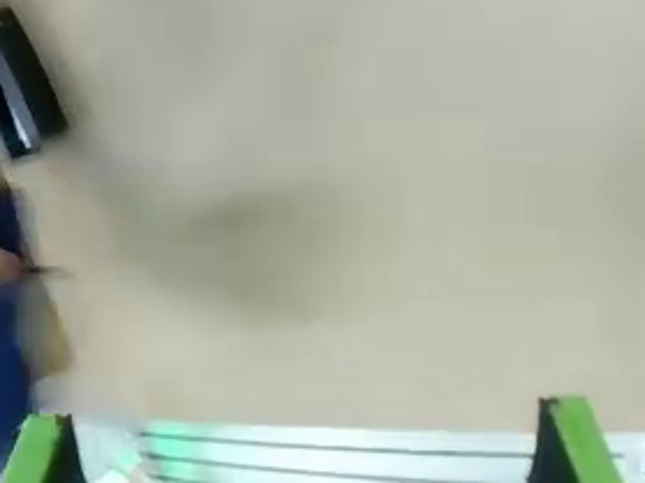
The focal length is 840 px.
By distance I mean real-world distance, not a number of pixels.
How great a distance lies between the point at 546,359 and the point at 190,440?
20.87 inches

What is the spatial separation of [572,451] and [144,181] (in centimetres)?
46.1

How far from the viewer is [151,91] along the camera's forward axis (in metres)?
0.515

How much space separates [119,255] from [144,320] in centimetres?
5.2

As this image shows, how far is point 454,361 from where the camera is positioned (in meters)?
0.450

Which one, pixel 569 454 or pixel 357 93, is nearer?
pixel 569 454

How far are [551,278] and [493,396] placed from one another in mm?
81

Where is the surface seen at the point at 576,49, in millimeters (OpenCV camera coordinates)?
(114, -84, 352)

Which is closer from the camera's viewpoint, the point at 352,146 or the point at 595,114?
the point at 595,114

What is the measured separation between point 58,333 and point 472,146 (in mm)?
426

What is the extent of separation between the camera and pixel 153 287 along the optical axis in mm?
583

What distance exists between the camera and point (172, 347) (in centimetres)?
59.5

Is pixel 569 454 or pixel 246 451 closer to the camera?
pixel 569 454

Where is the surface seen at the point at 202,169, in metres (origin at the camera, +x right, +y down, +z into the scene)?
(-0.075, -0.045, 0.512)

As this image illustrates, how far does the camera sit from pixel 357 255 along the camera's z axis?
1.521ft

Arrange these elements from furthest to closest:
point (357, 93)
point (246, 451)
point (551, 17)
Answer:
point (246, 451) > point (357, 93) > point (551, 17)

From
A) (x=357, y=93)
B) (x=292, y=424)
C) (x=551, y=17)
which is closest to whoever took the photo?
(x=551, y=17)

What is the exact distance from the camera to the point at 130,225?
57.5 cm

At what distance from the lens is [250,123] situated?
47.7 centimetres

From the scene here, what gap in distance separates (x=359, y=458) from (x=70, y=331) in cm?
27.7

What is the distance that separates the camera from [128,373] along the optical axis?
2.108 ft

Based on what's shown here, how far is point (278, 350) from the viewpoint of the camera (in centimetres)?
52.9

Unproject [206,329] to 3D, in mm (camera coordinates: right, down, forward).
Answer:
(-79, 60, 563)
